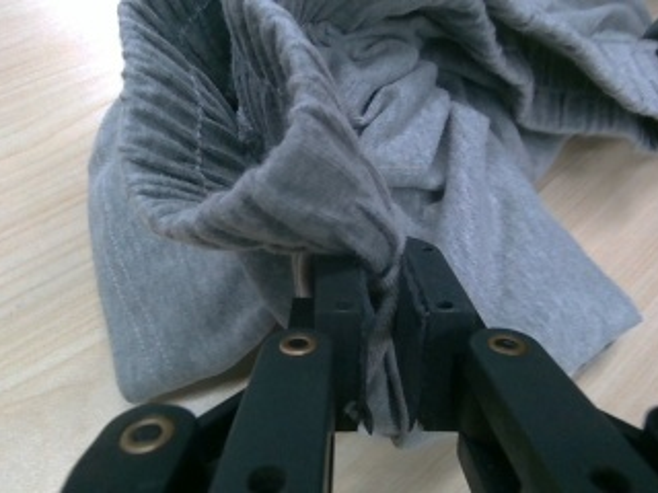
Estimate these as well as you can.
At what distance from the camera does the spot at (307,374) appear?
Somewhere near 6.5 cm.
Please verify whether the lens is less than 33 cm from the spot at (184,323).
yes
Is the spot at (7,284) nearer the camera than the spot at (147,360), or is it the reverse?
The spot at (147,360) is closer.
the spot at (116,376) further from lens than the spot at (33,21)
no
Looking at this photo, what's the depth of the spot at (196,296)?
Somewhere near 13.6 cm.
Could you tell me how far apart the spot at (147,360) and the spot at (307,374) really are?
8.2 cm
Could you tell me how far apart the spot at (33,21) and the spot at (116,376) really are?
I'd say 20.2 cm.
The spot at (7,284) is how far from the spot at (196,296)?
I'd say 7.8 cm.
